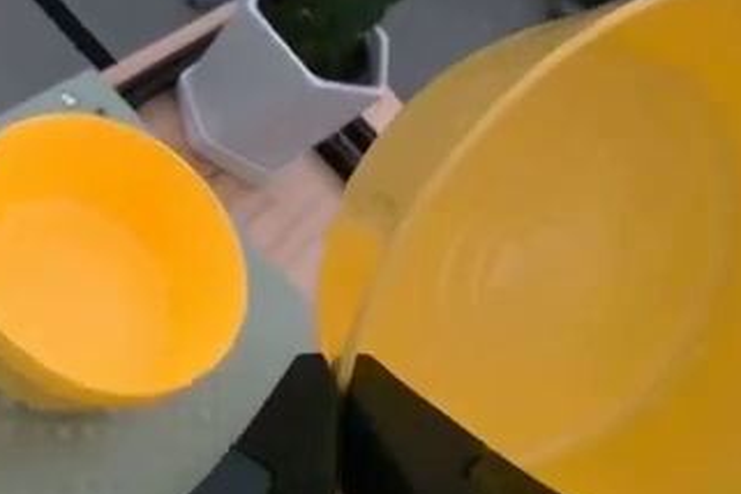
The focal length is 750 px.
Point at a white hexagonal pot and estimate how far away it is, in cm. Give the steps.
Pixel: (273, 63)
Endpoints: (217, 37), (352, 118)
Span in the image = sqrt((352 - 217)^2 + (118 - 37)^2) = 157 px
Real span ≈ 12.1 cm
Distance = focal length * real span / span in the image = 750 * 12.1 / 157 = 57.8 cm
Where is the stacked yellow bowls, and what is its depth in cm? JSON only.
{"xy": [95, 282], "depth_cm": 32.0}
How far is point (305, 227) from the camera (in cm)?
67.5
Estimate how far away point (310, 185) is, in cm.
70.6
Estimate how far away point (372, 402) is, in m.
0.088
